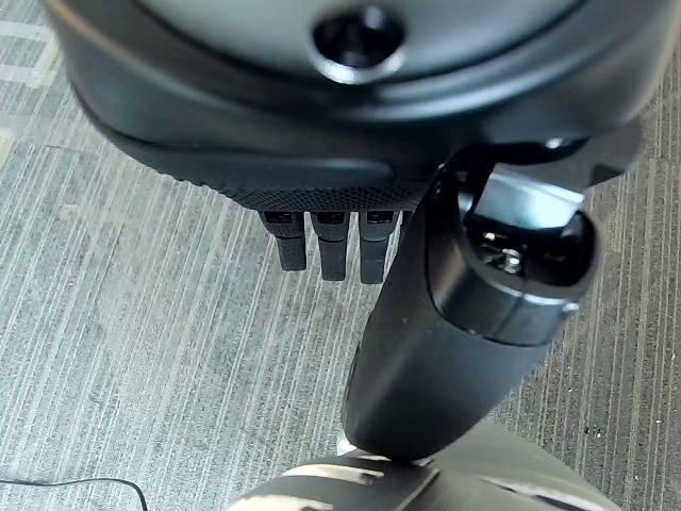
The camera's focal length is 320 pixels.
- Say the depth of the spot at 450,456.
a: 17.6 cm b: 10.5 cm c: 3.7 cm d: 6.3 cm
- b
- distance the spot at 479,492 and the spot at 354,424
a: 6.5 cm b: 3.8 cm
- b
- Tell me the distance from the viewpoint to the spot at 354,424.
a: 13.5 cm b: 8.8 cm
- b
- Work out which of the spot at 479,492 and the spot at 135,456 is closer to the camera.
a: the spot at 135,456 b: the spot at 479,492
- b
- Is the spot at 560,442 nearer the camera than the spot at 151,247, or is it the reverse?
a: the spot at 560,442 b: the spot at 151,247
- a
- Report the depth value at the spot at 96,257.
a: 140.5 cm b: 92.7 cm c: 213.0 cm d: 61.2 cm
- d
